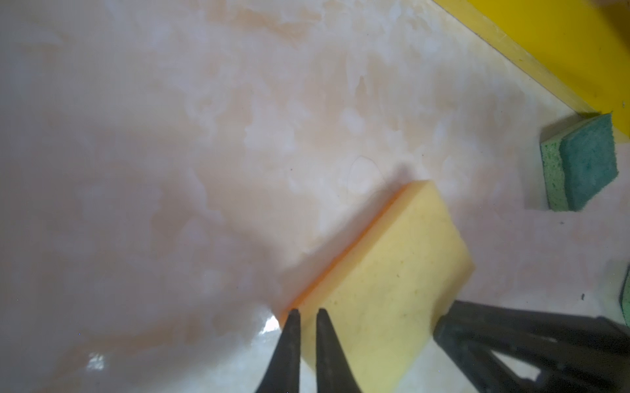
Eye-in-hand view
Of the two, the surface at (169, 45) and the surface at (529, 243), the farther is the surface at (529, 243).
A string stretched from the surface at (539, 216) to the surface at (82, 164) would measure 0.35 meters.
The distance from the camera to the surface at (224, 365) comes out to 0.11 meters.
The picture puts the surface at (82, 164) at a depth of 0.09 meters.
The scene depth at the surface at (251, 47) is 0.11 meters.
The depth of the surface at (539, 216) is 0.22 meters.
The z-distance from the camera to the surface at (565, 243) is 0.25 meters.
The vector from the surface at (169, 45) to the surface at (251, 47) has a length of 0.04 meters.
